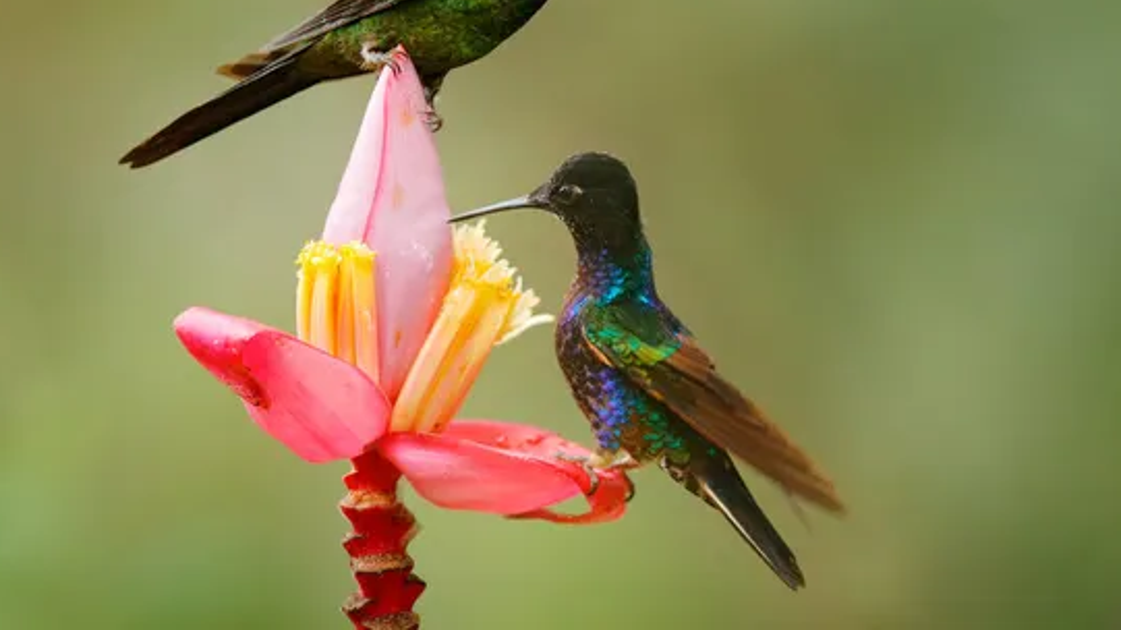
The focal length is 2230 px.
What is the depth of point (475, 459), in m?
0.407
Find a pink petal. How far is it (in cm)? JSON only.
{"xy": [398, 214], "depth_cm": 43.9}
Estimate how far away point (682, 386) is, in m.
0.428
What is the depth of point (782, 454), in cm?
38.8
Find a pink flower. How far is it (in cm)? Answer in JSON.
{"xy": [400, 338], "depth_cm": 44.3}
